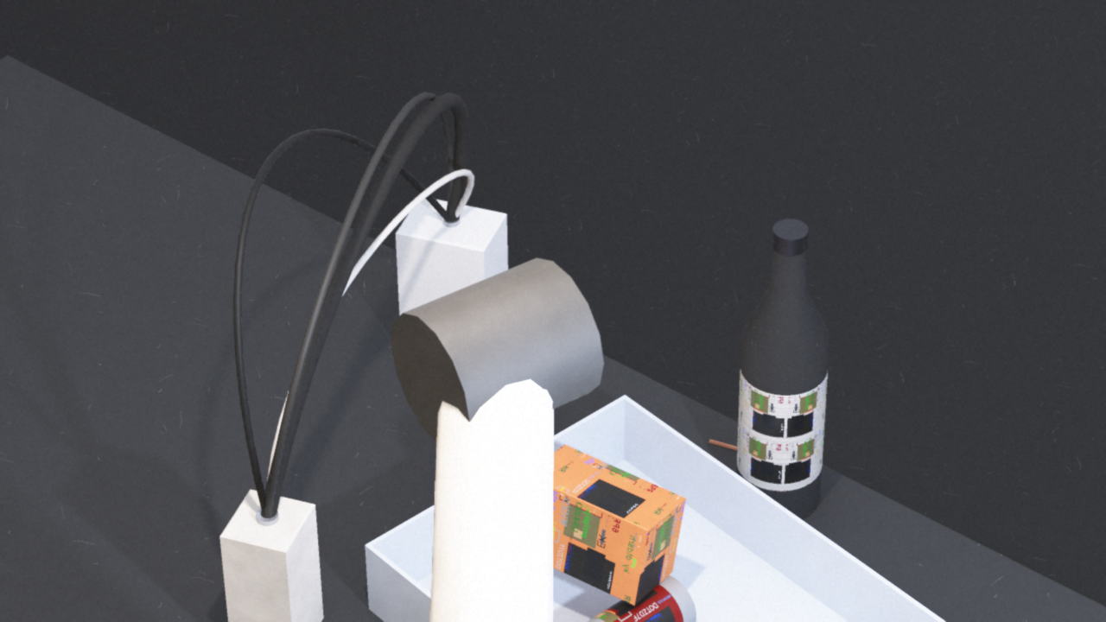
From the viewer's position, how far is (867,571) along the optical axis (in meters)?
2.63

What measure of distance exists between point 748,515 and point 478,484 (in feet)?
2.77

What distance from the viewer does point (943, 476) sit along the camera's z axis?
3.94 meters

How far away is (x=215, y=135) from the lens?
4541 millimetres

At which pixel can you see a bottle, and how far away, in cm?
[784, 382], 268.7 cm

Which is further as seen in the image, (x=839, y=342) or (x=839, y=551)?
(x=839, y=342)

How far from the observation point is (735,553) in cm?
275.6

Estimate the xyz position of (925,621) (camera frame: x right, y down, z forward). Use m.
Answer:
(0.310, 0.259, 2.597)

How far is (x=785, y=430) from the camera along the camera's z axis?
8.927 ft

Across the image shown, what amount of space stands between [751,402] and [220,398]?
0.53m

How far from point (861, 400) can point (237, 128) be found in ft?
3.50

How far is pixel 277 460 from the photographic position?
8.292 ft

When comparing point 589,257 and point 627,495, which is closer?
point 627,495

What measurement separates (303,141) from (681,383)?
76.8 centimetres

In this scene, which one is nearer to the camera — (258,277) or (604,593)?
(604,593)

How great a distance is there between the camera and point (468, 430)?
194.2 cm

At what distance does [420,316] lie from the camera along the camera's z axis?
1953mm

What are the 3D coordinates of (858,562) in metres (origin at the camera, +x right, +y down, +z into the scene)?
(0.258, 0.213, 2.639)
